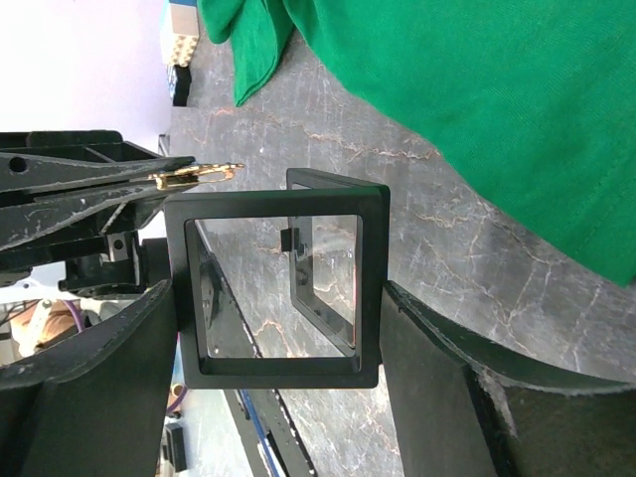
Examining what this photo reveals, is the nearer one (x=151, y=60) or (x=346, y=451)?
(x=346, y=451)

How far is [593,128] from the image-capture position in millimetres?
125

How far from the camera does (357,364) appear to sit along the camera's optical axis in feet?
0.486

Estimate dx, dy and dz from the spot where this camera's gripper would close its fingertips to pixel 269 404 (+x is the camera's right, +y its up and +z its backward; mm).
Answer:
(-28, -124, -212)

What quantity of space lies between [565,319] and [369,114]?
0.421 feet

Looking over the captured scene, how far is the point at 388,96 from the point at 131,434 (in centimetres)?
16.9

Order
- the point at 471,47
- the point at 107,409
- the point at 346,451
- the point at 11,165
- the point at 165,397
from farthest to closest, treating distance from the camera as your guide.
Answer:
the point at 346,451 → the point at 11,165 → the point at 471,47 → the point at 165,397 → the point at 107,409

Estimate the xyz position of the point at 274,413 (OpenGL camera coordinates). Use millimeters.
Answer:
(-36, -146, -354)

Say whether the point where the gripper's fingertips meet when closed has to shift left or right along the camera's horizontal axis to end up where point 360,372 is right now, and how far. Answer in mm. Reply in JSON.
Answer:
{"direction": "right", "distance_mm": 28}

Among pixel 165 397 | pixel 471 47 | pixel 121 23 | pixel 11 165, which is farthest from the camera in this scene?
pixel 121 23

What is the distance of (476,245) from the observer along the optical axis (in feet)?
0.547

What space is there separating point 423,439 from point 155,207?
19.3 centimetres

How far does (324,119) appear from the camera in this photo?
10.08 inches

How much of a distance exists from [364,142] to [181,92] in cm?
39.8

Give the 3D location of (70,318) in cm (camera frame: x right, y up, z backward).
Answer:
(-46.8, -15.1, -77.2)

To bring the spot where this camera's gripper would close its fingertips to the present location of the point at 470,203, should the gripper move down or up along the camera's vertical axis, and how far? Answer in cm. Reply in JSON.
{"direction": "up", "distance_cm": 3.1}

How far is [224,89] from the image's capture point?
0.416 meters

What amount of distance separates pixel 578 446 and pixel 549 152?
104 millimetres

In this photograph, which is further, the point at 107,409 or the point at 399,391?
the point at 399,391

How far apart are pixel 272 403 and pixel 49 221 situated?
0.236 meters

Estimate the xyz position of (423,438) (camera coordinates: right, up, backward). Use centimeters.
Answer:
(2.4, -4.5, -9.8)

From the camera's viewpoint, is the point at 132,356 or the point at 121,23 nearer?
the point at 132,356

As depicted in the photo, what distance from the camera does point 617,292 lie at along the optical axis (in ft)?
0.412

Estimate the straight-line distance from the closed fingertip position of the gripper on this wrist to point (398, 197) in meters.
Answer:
0.083

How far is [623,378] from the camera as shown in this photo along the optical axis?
0.412 feet

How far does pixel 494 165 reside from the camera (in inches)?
6.02

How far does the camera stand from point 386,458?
0.224 meters
